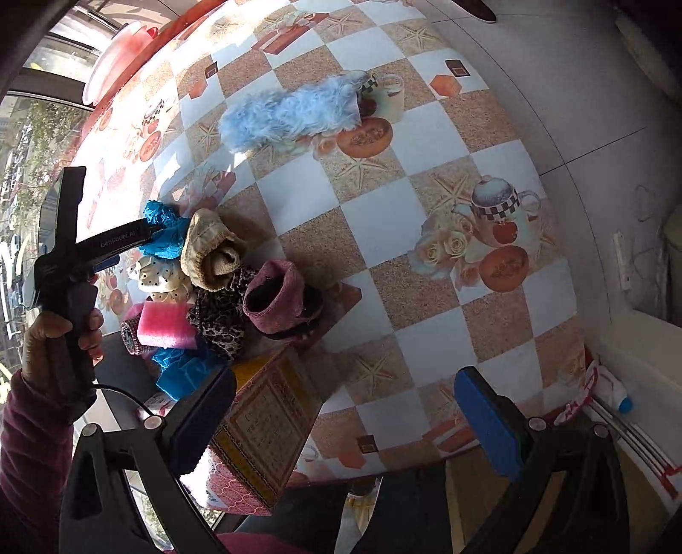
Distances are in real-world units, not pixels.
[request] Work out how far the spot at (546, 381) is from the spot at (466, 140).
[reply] approx 258 millimetres
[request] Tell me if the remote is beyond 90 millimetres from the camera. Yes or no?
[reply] I can't see the remote here.
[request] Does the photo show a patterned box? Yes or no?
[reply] yes
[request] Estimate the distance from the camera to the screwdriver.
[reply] I can't find the screwdriver in this picture.
